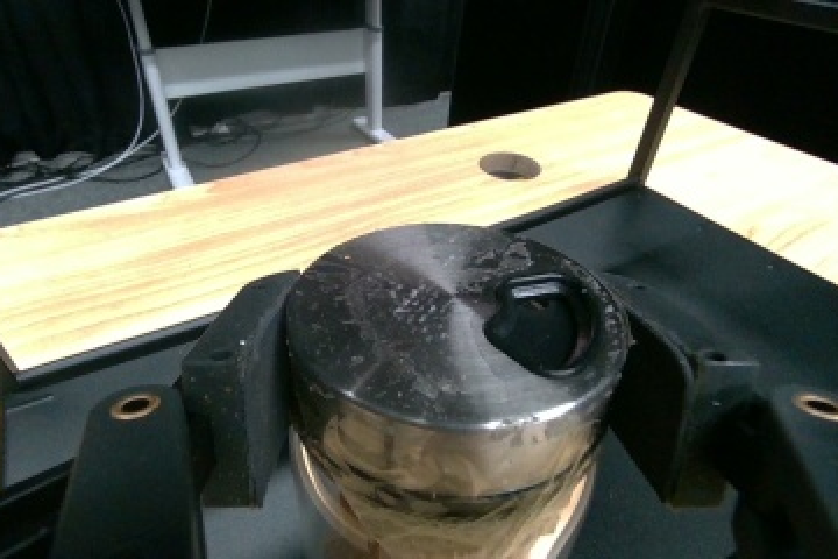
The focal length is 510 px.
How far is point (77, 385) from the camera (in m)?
0.211
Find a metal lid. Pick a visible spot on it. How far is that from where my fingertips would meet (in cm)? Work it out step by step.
Where the fingertips would meet: pixel (434, 314), depth ~ 11.4 cm
Metal lid: pixel (457, 331), depth ~ 6.9 cm
Forward = object depth - fingertip depth = 6.9 - 11.4 = -4.5 cm
Right of the fingertips ~ -0.1 cm
Down from the fingertips ~ 0.0 cm
Total distance = sqrt(forward**2 + right**2 + down**2) = sqrt((-4.5)**2 + (-0.1)**2 + 0.0**2) = 4.5 cm
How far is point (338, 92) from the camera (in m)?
1.994
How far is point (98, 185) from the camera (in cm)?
158.6
